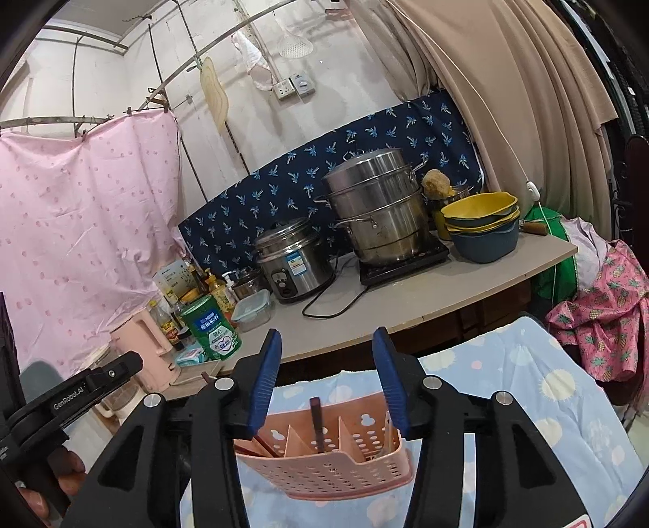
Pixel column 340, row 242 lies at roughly 111.4cm from the camera.
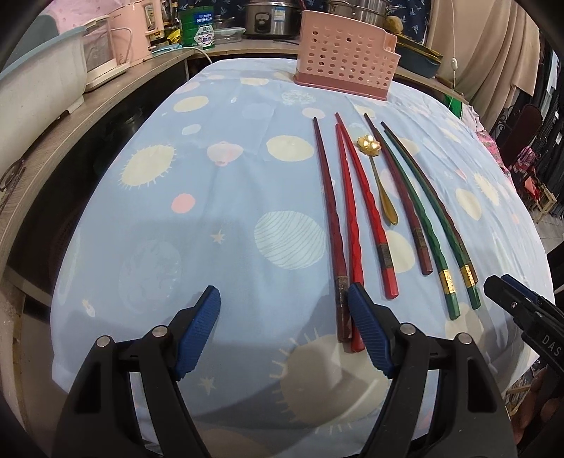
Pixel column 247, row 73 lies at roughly 33.8cm from the camera.
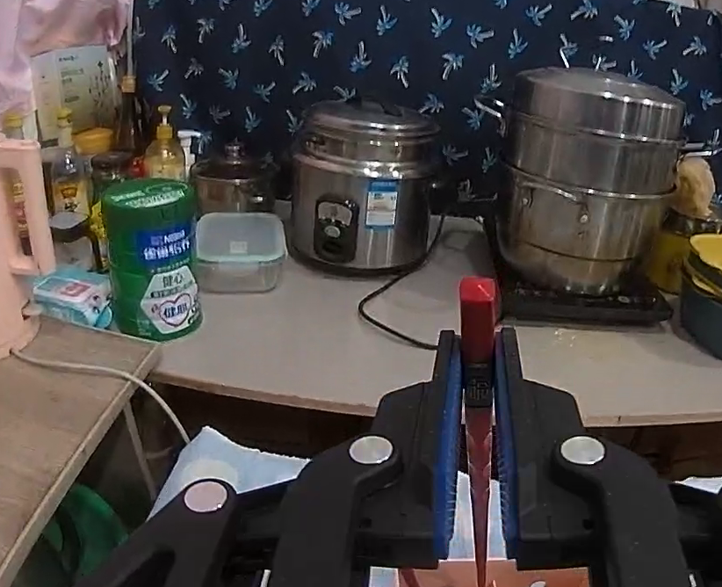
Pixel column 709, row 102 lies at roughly 88.5cm from the camera.
